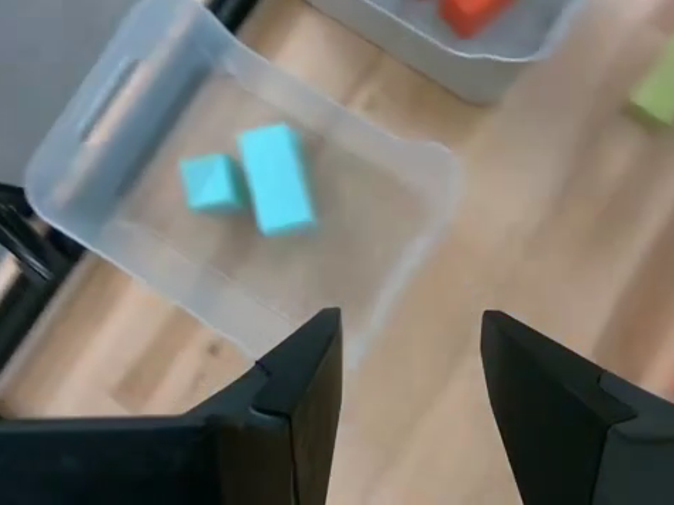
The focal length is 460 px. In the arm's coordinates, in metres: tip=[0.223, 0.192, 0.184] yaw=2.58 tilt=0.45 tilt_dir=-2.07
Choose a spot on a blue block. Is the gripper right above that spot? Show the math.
Blue block: pixel (268, 143)
Where the gripper would land: (410, 312)
Error right in the image ≈ -0.080 m
Error up in the image ≈ 0.096 m
Image right, in the arm's axes = (cos(yaw), sin(yaw)) = (cos(2.58), sin(2.58)) = (-0.846, 0.533)
Image up, in the arm's axes = (-sin(yaw), cos(yaw)) = (-0.533, -0.846)
Move = error right · image right + error up · image up = -0.080 · (-0.846, 0.533) + 0.096 · (-0.533, -0.846) = (0.017, -0.124) m
New position = tip + move = (0.223, 0.192) + (0.017, -0.124) = (0.240, 0.068) m
Distance to move = √(0.017² + (-0.124)²) = 0.125 m
Lined up (within 0.02 m)? 0.125 ≥ 0.02, so no
